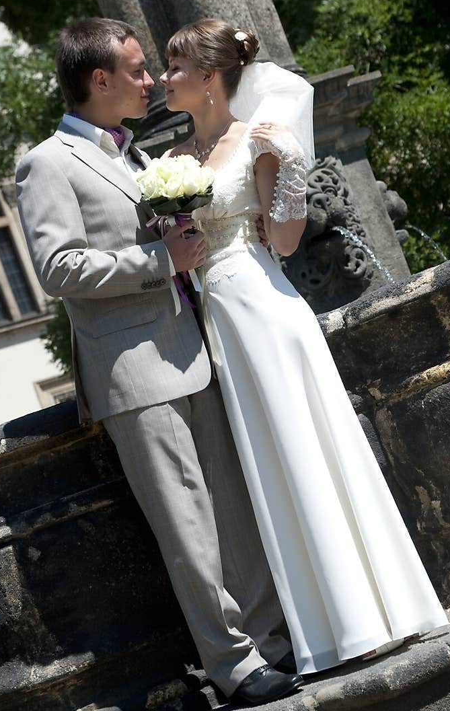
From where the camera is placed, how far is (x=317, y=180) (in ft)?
18.3

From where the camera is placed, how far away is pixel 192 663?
344 centimetres

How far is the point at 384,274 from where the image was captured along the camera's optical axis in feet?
18.8

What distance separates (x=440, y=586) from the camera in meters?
3.44

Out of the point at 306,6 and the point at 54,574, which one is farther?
the point at 306,6

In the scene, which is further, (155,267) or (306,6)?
(306,6)

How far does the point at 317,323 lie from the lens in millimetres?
3331

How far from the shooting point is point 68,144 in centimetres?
328

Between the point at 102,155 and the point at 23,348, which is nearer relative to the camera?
the point at 102,155

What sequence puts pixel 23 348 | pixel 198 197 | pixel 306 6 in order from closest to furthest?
pixel 198 197 → pixel 306 6 → pixel 23 348

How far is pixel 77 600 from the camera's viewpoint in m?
3.35

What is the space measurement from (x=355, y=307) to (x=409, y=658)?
110 centimetres

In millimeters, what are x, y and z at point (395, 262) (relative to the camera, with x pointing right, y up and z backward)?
(916, 503, -5850)

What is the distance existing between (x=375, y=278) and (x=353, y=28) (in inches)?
152

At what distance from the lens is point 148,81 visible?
3389mm

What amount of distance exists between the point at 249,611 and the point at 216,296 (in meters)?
0.95

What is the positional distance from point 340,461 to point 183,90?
131cm

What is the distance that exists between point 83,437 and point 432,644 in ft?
4.04

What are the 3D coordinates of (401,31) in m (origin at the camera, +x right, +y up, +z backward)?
(1.50, 2.74, -9.20)

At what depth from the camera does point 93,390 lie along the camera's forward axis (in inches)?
126

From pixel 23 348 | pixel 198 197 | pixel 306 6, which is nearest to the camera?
pixel 198 197

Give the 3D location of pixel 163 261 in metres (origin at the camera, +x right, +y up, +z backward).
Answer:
(-0.18, 0.27, -3.17)

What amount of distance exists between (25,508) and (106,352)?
623mm
